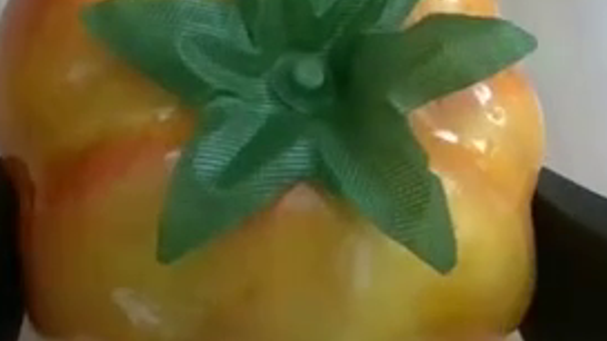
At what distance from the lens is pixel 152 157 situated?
77 mm

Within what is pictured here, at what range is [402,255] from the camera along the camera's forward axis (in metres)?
0.08

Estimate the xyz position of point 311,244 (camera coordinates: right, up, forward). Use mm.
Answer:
(1, -7, 78)

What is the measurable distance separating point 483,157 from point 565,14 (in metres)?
0.10

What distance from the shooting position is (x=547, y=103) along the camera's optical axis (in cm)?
16.3

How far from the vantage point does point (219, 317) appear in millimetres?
78

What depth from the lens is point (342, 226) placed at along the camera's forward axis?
7.8 cm

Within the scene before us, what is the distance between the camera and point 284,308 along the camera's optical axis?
0.08 m

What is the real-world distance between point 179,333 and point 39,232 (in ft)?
0.07

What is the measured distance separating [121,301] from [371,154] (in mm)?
31

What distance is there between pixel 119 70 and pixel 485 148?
43mm

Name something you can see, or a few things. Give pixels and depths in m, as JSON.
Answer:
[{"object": "orange tomato", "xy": [262, 137], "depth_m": 0.077}]

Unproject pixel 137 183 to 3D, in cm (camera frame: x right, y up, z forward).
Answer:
(-1.8, -0.1, 7.7)

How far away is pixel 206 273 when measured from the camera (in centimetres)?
7.7

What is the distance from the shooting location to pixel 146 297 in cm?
7.8
